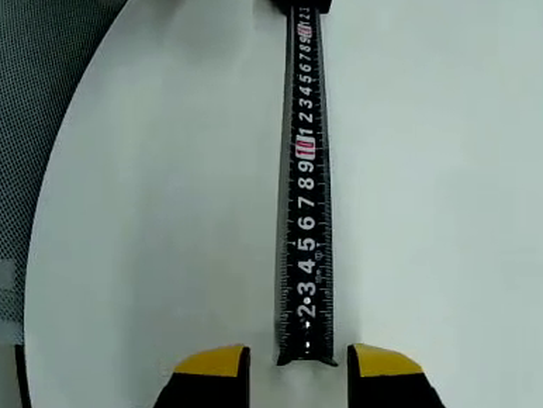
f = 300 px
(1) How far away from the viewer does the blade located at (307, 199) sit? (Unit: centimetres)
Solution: 13.9 cm
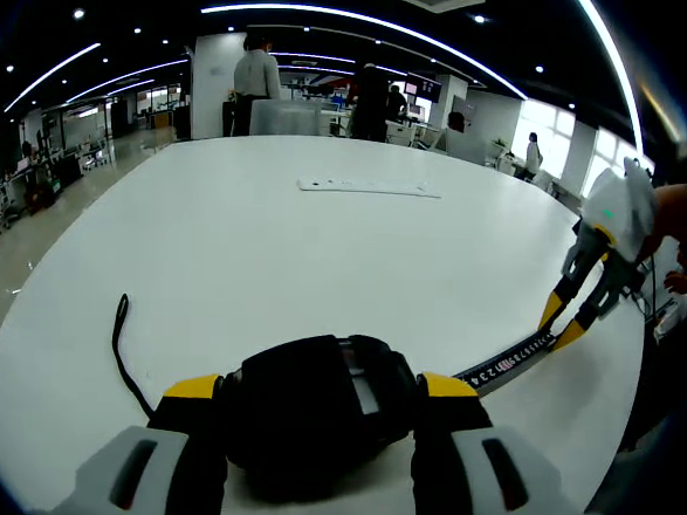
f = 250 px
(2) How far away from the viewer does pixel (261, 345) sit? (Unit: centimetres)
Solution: 16.0 cm
